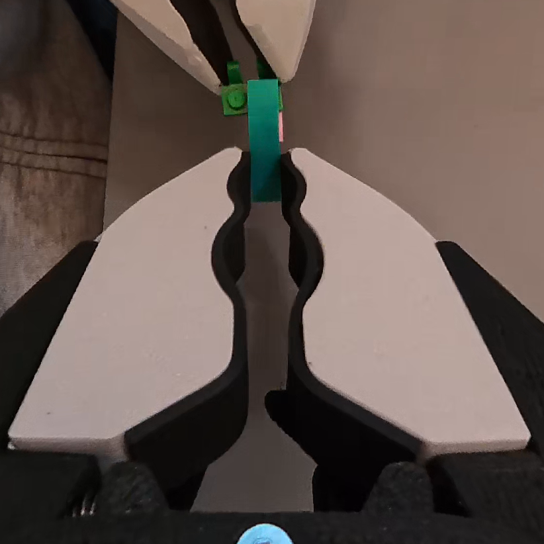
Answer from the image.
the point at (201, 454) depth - 7.8 cm
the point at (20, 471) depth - 6.5 cm
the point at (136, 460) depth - 6.9 cm
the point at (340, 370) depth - 7.5 cm
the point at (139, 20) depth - 12.7 cm
